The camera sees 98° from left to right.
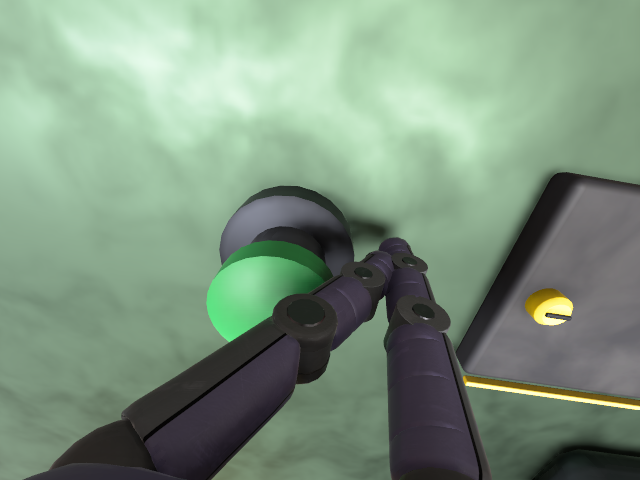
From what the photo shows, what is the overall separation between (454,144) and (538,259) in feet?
0.25

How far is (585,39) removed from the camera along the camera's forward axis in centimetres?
12.1

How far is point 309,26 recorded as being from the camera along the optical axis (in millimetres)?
122

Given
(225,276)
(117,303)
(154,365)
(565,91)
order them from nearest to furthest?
(225,276) < (565,91) < (117,303) < (154,365)

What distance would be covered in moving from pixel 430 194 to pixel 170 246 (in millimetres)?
161

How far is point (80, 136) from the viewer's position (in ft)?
0.48

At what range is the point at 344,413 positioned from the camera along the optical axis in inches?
9.80

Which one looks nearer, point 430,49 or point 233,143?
point 430,49

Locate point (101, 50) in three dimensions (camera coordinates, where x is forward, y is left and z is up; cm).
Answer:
(12.9, 10.2, 8.8)

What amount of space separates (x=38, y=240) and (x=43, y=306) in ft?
0.19

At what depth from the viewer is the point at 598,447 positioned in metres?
0.26

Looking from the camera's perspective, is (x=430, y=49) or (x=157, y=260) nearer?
(x=430, y=49)

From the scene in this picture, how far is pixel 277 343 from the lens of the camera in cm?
6.9

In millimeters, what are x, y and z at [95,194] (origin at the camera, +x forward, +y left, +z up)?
(162, 131, 27)

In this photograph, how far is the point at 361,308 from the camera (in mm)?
94

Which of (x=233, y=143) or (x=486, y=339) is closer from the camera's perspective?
(x=233, y=143)

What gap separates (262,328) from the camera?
7.3cm

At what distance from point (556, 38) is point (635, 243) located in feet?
0.36

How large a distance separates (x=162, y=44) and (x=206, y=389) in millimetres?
148

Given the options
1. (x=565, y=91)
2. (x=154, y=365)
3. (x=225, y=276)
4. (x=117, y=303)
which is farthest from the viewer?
(x=154, y=365)

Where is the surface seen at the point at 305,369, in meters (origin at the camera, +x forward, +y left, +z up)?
(0.078, 0.004, -0.037)

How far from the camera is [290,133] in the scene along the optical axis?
143mm

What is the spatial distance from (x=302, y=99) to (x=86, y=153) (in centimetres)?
12.2
